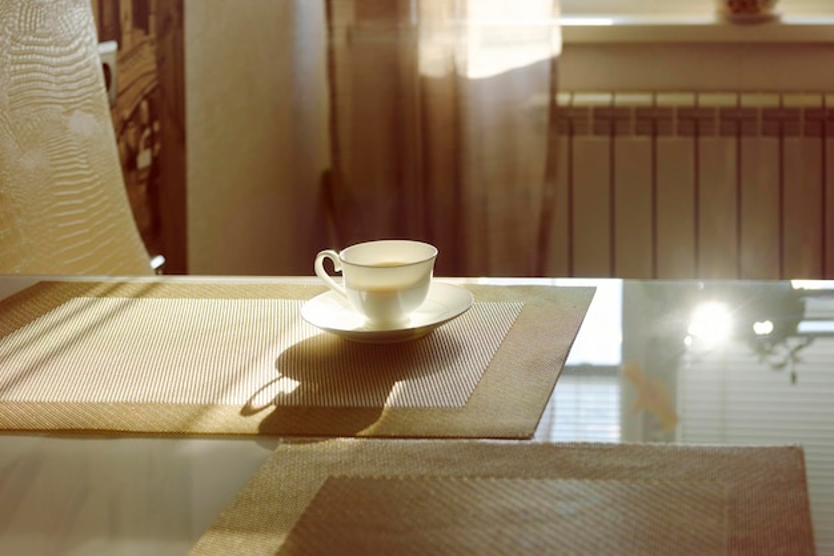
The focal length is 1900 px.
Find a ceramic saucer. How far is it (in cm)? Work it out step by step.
Position in the image: (413, 330)
Edge pixels: (304, 319), (470, 306)
Apparent span = sqrt((470 - 304)^2 + (319 - 306)^2) = 167 px
Physical span: about 14.3 cm
Depth = focal length * physical span / apparent span = 1900 * 14.3 / 167 = 162.7 cm
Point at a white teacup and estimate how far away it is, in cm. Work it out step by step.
Position in the image: (381, 278)
Edge pixels: (316, 274), (430, 280)
Apparent span = sqrt((430 - 316)^2 + (280 - 274)^2) = 114 px
Physical span: about 9.6 cm
Depth = focal length * physical span / apparent span = 1900 * 9.6 / 114 = 160.0 cm
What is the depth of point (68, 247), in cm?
204.2
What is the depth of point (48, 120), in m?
2.04
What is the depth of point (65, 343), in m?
1.64
